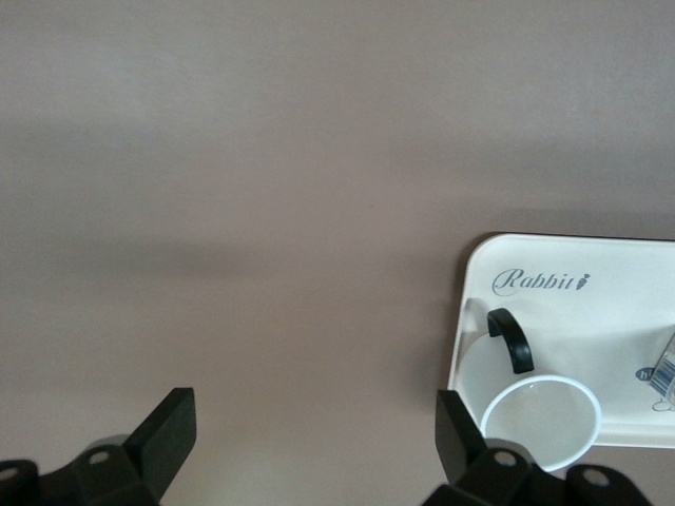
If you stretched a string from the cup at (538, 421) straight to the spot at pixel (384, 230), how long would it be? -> Just about 22.5 cm.
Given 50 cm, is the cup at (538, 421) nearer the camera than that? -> yep
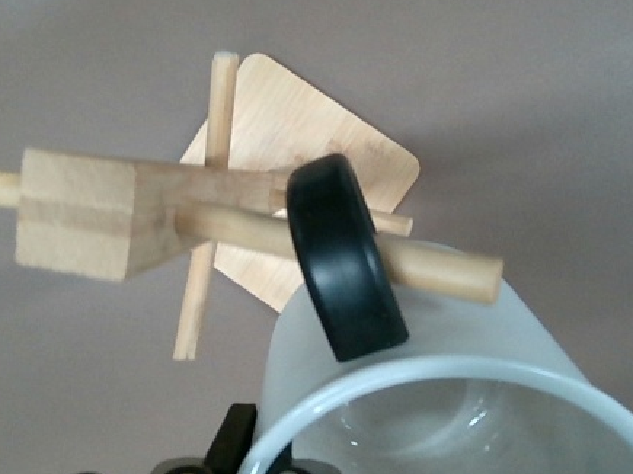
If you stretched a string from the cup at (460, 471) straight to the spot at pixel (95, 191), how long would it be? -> Just about 15.0 cm.
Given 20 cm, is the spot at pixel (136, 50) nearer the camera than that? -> nope
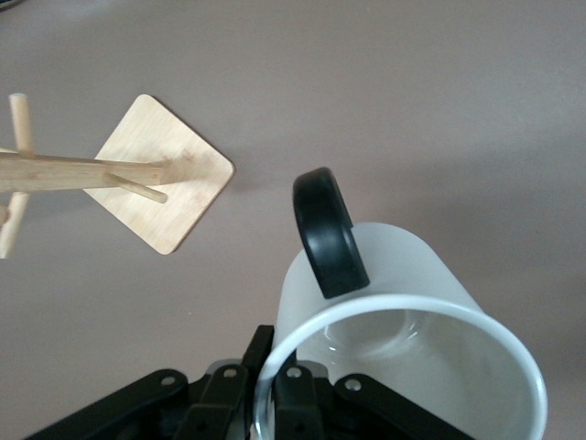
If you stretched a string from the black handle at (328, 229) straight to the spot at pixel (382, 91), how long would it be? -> Just about 39.2 cm.
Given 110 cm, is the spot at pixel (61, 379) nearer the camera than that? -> yep
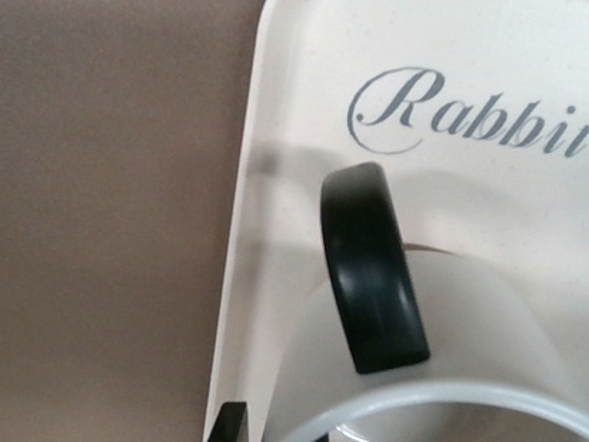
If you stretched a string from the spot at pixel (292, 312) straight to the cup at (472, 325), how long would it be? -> Just about 7.2 cm.
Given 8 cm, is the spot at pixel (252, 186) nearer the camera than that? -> nope
